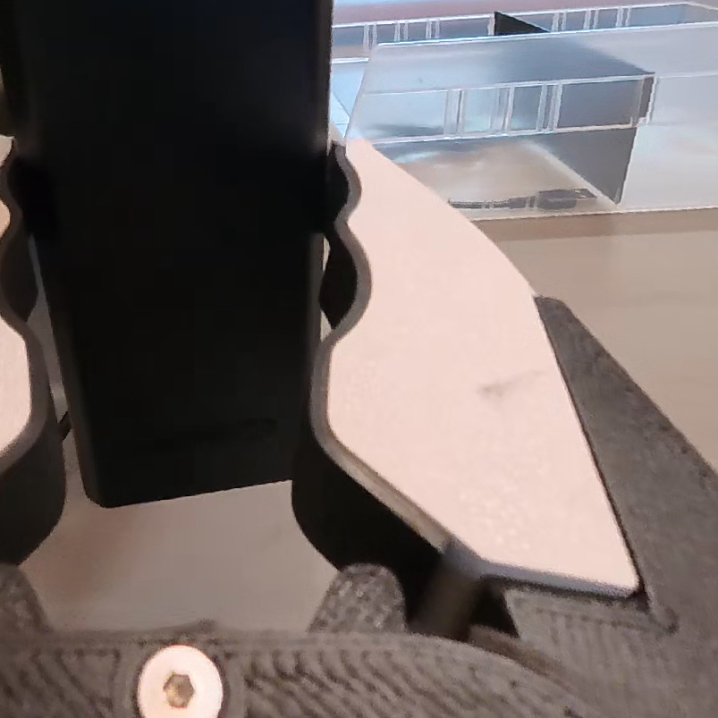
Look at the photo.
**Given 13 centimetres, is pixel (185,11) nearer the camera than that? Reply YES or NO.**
YES

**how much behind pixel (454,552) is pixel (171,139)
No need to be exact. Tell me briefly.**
Around 3 centimetres deeper.

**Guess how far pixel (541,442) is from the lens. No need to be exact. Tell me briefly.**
Close to 8 centimetres.

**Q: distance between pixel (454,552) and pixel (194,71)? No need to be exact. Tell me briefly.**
Estimated: 7 centimetres.

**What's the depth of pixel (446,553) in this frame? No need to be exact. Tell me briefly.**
Around 7 centimetres.

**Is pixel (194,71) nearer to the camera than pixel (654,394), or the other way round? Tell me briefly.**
Pixel (194,71) is closer to the camera.

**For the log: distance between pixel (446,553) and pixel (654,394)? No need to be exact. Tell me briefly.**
Approximately 24 centimetres.

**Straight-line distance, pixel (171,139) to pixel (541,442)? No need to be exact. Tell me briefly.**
Approximately 6 centimetres.

